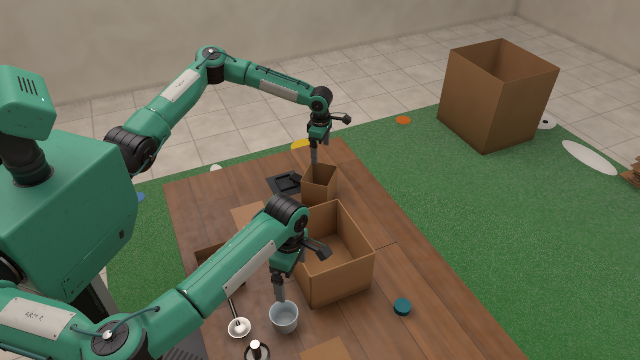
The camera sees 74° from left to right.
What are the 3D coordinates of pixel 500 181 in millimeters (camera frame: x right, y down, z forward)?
(1197, 10, 2841)

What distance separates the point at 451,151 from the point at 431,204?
1.970ft

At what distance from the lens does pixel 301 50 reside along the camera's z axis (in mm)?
4227

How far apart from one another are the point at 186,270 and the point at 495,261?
5.624 feet

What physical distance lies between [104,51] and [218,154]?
1.394 m

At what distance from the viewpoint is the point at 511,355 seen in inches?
44.11

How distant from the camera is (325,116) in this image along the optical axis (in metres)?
1.404

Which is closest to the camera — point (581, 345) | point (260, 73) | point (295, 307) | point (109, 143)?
point (109, 143)

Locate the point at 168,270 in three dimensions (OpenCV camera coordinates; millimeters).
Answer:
(-816, 487, 2307)

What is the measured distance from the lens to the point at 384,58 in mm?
4252

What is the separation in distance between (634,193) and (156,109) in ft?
9.620

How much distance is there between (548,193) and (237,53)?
283.8 cm

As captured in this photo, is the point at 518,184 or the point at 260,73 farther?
the point at 518,184

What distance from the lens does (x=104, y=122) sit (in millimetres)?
3409

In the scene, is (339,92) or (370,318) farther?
(339,92)

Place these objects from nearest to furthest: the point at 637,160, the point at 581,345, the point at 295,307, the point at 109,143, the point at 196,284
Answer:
the point at 196,284 → the point at 109,143 → the point at 295,307 → the point at 581,345 → the point at 637,160

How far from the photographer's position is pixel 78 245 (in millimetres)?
980

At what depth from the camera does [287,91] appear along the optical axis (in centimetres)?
136.2

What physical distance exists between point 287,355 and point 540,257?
1796 mm

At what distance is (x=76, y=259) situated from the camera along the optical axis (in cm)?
98.4

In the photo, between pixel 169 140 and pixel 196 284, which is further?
pixel 169 140

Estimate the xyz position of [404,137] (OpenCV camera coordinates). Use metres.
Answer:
(0.636, -0.320, 3.224)

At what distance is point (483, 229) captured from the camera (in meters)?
2.520
